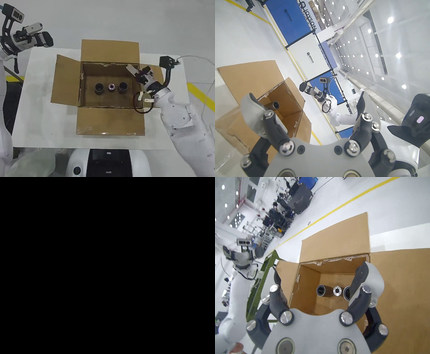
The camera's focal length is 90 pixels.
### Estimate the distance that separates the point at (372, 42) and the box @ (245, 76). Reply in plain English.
Approximately 700cm.

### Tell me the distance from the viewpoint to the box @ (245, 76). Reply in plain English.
The box @ (245, 76) sits about 25cm away.

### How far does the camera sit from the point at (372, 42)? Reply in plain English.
I'd say 557cm.

